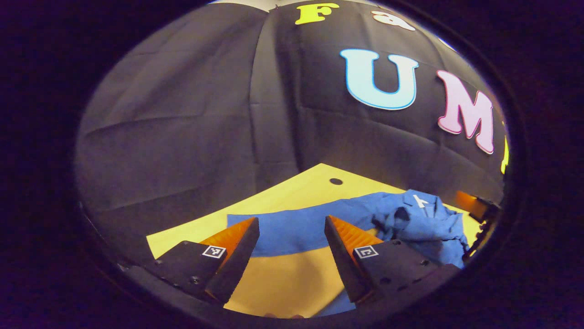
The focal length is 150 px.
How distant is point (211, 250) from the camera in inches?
2.72

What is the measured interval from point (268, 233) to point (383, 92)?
0.619 m

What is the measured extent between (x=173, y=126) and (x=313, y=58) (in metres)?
0.737

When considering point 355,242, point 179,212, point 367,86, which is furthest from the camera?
point 179,212

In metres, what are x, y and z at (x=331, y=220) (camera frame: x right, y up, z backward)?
(0.041, -0.060, -0.136)

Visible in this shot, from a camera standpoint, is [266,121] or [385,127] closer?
[385,127]

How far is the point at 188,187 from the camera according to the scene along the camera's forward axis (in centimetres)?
58.5

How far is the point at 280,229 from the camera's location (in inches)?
11.25

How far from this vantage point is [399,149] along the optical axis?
44.0cm

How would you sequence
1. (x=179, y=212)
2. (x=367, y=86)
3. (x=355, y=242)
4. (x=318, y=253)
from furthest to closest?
1. (x=179, y=212)
2. (x=367, y=86)
3. (x=318, y=253)
4. (x=355, y=242)

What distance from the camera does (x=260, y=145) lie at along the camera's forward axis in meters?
0.761

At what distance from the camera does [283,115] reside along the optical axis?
2.333 feet

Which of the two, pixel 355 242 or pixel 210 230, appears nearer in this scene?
pixel 355 242

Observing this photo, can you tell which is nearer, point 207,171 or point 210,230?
point 210,230

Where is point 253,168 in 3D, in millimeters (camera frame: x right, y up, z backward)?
(-209, 2, -789)

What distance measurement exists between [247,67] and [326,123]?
561 millimetres

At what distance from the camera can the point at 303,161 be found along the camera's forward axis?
78.3cm

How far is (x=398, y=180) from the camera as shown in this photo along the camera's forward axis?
1.562ft

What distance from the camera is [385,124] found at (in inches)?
17.48

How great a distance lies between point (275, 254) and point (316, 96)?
2.178ft

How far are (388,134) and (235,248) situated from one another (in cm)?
58.7

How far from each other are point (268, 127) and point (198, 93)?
43.3cm

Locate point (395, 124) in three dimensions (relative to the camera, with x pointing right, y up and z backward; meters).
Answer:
(0.384, 0.183, -0.417)
